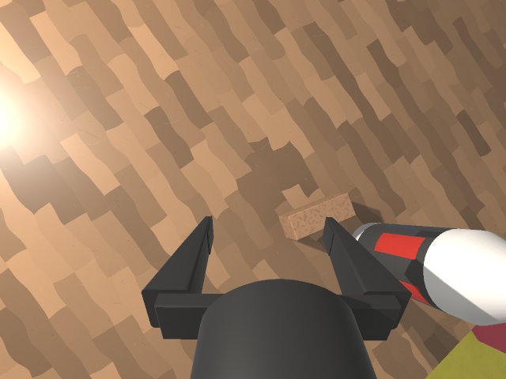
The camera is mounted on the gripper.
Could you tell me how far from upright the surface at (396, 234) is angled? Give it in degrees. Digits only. 0
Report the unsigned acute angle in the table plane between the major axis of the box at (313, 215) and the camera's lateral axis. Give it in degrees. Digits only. 21
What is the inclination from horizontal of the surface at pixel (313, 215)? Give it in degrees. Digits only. 0
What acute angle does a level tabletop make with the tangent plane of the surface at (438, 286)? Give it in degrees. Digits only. 90
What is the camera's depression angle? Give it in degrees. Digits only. 78
